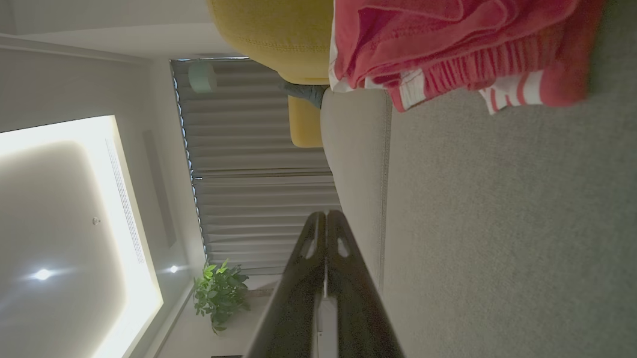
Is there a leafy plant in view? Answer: Yes, there is a leafy plant near the curtains.
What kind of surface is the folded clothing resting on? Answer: A grey fabric surface, like a sofa seat
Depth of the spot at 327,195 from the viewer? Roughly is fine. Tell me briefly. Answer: I'd say 4.1 meters.
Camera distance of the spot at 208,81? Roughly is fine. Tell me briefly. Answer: 3.2 meters from the camera.
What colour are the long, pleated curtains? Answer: The curtains are grey.
